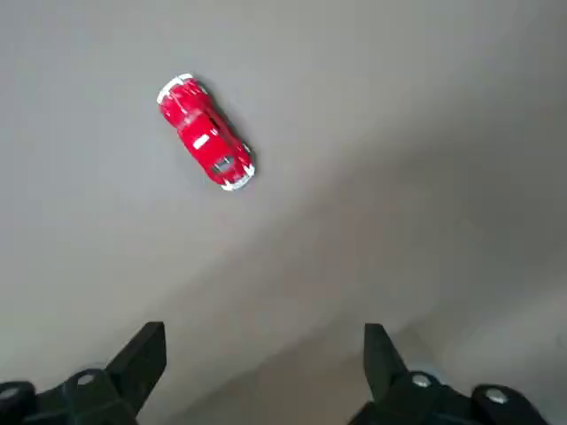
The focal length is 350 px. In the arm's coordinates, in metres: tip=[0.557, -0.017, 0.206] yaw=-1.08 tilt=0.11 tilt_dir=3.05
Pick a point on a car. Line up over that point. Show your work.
Car: pixel (205, 133)
Spot straight below the gripper: (292, 222)
Offset right in the image ~ -0.077 m
Offset up in the image ~ 0.091 m
Image right, in the arm's axes = (cos(yaw), sin(yaw)) = (cos(-1.08), sin(-1.08)) = (0.471, -0.882)
Image up, in the arm's axes = (-sin(yaw), cos(yaw)) = (0.882, 0.471)
Move = offset right * image right + offset up * image up = -0.077 * (0.471, -0.882) + 0.091 * (0.882, 0.471) = (0.044, 0.111) m
Goal = tip + move = (0.557, -0.017) + (0.044, 0.111) = (0.601, 0.094) m
Distance to move = sqrt(0.044**2 + 0.111**2) = 0.119 m
Lined up to begin with (within 0.02 m)? 0.119 >= 0.02, so no
